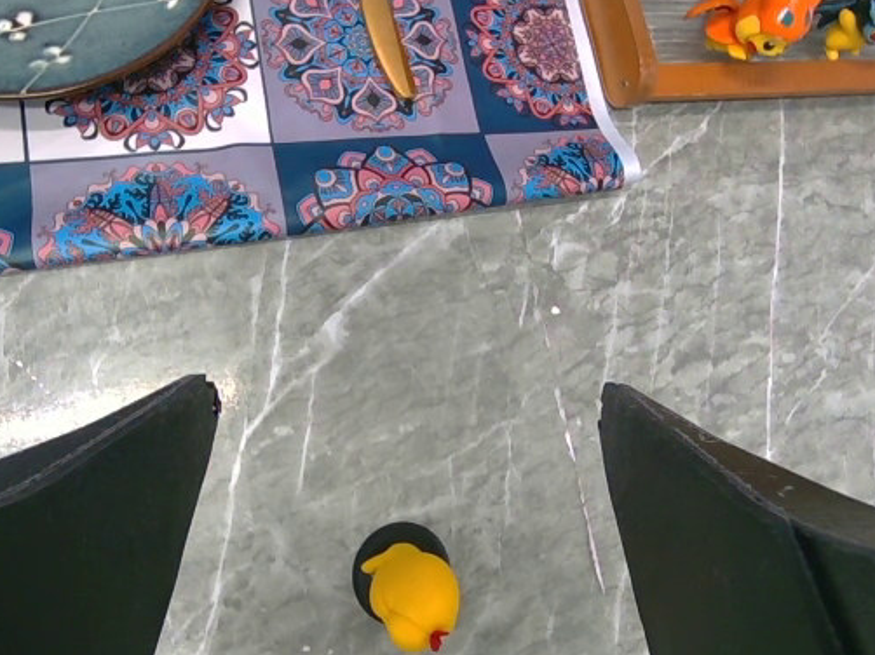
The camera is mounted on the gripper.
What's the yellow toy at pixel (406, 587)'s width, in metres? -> 0.038m
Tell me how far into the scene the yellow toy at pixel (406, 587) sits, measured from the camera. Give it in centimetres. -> 27.2cm
